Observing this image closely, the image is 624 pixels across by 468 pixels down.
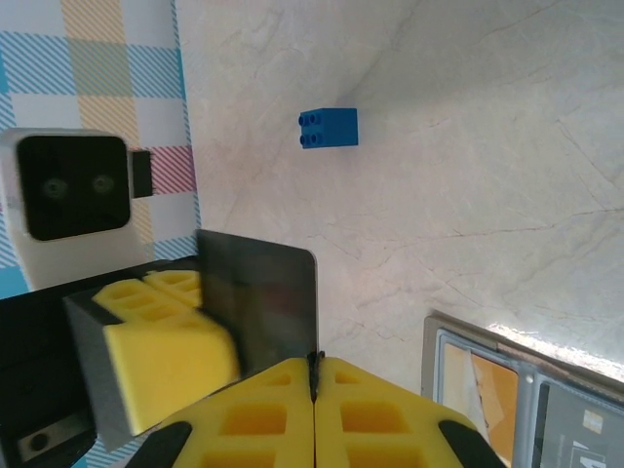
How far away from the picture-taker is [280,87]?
421 mm

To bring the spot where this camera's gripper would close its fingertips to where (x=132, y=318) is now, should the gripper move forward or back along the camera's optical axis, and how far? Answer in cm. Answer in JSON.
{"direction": "forward", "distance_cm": 2.7}

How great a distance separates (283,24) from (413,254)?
0.907ft

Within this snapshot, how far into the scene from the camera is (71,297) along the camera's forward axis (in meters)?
0.13

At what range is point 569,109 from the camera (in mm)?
202

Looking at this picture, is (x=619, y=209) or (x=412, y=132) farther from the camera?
(x=412, y=132)

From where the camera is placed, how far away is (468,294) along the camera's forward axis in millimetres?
273

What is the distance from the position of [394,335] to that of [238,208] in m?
0.31

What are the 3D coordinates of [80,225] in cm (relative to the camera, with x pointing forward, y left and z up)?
(16.1, 9.6, 0.4)

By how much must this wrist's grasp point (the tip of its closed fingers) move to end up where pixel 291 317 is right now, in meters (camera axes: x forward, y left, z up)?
(0.006, 0.006, 0.014)

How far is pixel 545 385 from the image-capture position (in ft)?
0.74

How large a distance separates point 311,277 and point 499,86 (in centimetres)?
20.6

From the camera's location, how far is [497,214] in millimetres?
245

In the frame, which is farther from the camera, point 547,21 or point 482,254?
point 482,254

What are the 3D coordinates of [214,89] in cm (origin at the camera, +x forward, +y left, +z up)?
(56.2, 13.6, 21.5)

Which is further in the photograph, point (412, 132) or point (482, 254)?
point (412, 132)

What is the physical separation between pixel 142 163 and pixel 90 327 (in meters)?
0.08

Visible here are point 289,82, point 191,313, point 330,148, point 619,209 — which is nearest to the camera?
point 191,313

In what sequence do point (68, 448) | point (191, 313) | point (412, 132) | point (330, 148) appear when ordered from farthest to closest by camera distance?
point (330, 148)
point (412, 132)
point (68, 448)
point (191, 313)

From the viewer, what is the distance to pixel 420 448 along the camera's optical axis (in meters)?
0.06

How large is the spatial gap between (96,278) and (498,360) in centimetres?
24.1

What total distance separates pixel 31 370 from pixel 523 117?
0.889 feet

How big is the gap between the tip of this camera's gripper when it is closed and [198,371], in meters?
0.04

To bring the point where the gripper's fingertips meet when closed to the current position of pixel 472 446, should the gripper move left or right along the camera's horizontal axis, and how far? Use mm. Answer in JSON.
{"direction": "right", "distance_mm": 23}

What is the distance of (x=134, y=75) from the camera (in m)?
0.67

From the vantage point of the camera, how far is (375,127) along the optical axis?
0.32 metres

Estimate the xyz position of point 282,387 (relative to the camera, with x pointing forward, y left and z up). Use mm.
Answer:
(74, 5, -30)
